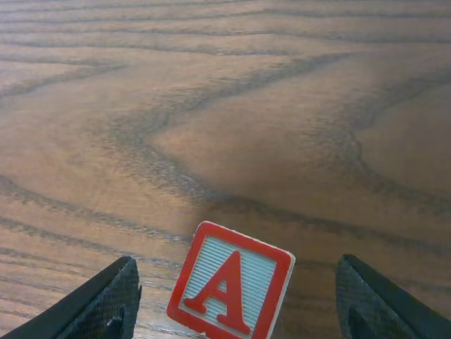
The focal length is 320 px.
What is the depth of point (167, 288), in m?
0.123
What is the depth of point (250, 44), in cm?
14.7
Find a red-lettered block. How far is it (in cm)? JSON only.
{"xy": [226, 301], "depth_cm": 8.2}
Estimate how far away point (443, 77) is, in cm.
12.4
